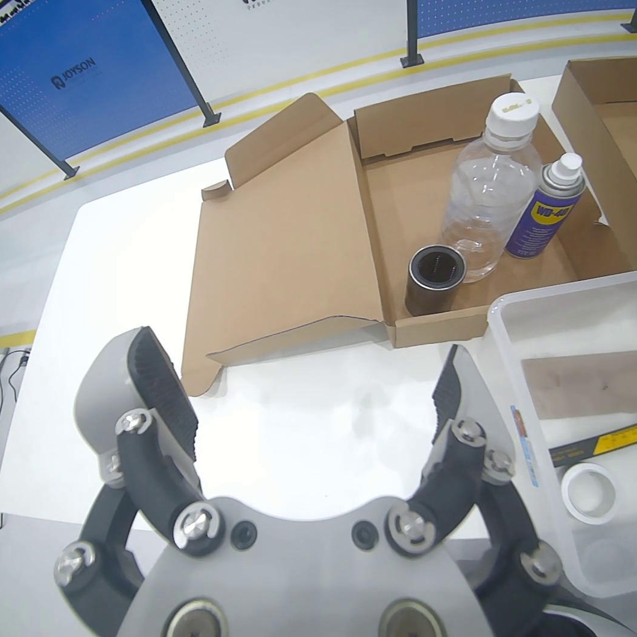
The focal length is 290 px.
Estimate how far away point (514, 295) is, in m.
0.217
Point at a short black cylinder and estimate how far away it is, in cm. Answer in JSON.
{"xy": [437, 268], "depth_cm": 28.4}
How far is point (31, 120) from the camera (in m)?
2.158
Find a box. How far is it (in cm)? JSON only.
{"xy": [316, 228], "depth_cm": 34.7}
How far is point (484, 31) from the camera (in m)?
1.667
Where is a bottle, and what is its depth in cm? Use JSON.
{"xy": [496, 175], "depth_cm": 20.5}
